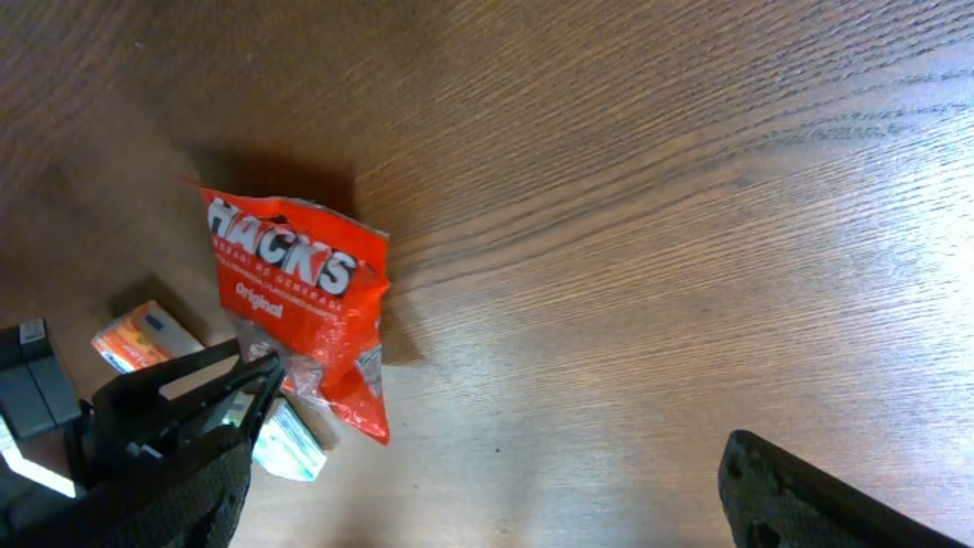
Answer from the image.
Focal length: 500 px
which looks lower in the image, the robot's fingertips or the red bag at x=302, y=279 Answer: The robot's fingertips
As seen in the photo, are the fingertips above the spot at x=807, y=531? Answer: Yep
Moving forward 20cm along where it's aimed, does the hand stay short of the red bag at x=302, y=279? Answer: Nope
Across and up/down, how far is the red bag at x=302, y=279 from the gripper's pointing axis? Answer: Left by 3in, down by 1in
